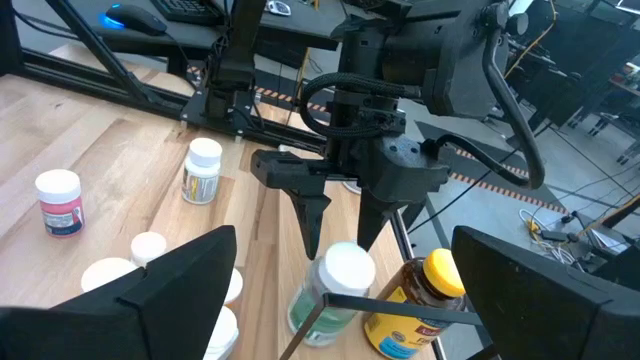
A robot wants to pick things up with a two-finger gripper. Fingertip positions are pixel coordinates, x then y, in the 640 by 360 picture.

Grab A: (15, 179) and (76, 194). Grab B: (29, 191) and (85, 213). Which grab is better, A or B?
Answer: B

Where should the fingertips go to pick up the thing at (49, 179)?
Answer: [[27, 204], [92, 195]]

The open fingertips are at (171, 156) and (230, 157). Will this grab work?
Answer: Yes

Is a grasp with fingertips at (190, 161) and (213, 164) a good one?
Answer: No

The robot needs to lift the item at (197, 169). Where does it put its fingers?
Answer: [[171, 164], [230, 163]]

